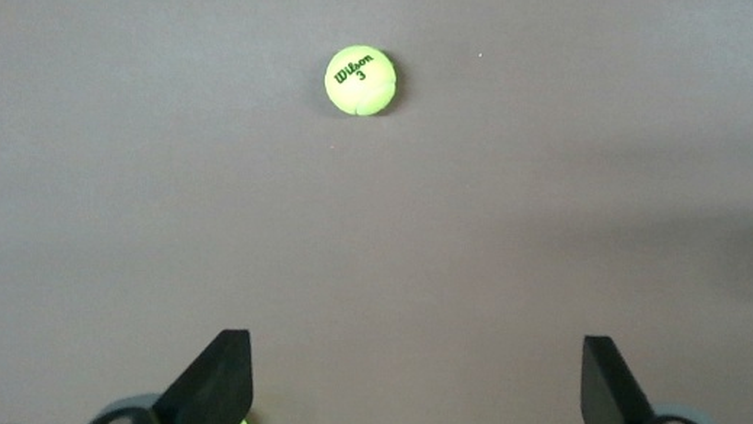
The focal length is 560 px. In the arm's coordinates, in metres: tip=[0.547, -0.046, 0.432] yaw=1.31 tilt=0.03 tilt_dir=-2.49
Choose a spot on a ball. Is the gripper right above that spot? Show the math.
Ball: at (361, 80)
Where the gripper would land: (454, 185)
Error right in the picture: about -0.083 m
Error up in the picture: about 0.108 m
Picture right, in the arm's axes = (cos(yaw), sin(yaw)) = (cos(1.31), sin(1.31)) = (0.258, 0.966)
Picture up, in the arm's axes = (-sin(yaw), cos(yaw)) = (-0.966, 0.258)
Move = error right * picture right + error up * picture up = -0.083 * (0.258, 0.966) + 0.108 * (-0.966, 0.258) = (-0.126, -0.052) m
New position = tip + move = (0.547, -0.046) + (-0.126, -0.052) = (0.421, -0.098) m
Distance to move = sqrt((-0.126)^2 + (-0.052)^2) = 0.136 m
Lined up (within 0.02 m)? 0.136 >= 0.02, so no
